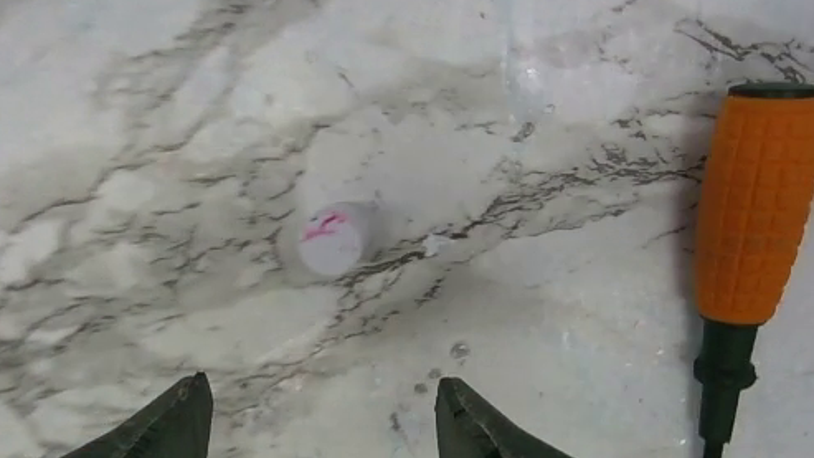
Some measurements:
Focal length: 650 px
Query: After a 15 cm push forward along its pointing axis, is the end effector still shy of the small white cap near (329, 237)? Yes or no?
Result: no
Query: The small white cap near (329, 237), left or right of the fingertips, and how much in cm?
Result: 0.1 cm to the right
